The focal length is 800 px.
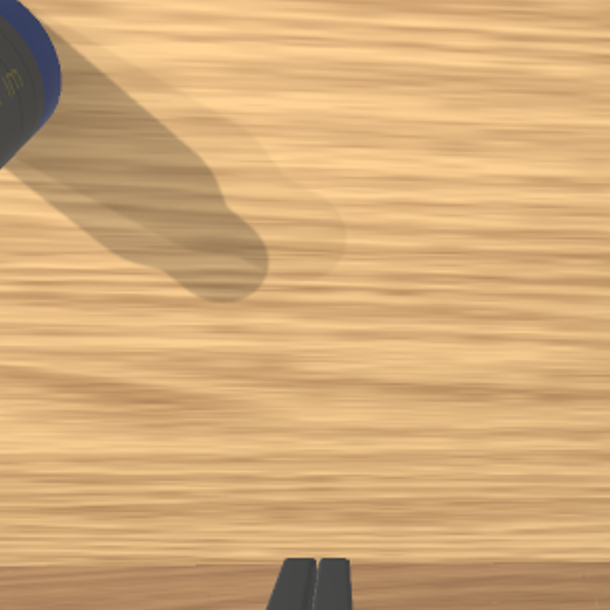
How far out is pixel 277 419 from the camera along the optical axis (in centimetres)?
29.9

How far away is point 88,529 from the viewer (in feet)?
1.095

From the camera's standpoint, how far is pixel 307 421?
299 millimetres

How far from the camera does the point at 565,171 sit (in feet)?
0.798
